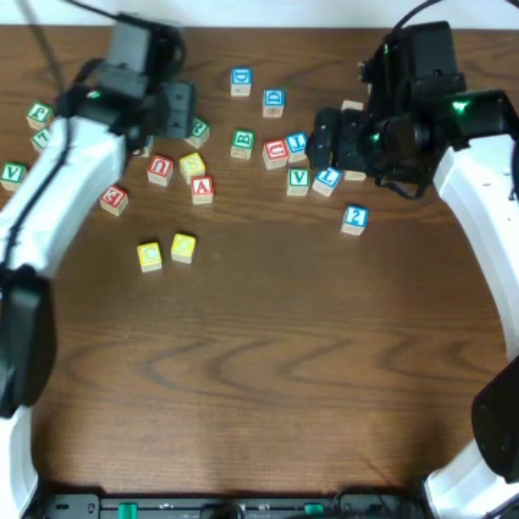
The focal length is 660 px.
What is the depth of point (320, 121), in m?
0.724
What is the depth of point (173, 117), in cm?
77.8
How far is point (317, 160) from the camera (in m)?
0.733
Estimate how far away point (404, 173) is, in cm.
72.7
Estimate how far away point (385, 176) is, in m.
0.729
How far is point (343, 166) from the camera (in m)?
0.711
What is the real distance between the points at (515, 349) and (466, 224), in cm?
11.2
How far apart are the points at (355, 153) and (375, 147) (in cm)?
3.6
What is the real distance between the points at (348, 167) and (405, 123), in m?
0.148
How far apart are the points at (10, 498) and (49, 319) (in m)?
0.236
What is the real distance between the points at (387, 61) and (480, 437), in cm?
35.1
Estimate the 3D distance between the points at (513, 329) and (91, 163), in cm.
35.5
